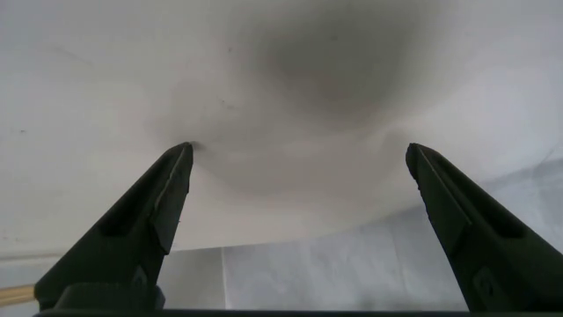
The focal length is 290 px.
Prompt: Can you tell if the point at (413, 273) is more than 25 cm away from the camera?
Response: yes

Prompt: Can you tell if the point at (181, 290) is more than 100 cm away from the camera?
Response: no

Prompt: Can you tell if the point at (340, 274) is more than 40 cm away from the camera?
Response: yes

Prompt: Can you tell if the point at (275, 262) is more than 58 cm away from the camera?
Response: yes

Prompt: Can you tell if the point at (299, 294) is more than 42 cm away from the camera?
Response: yes

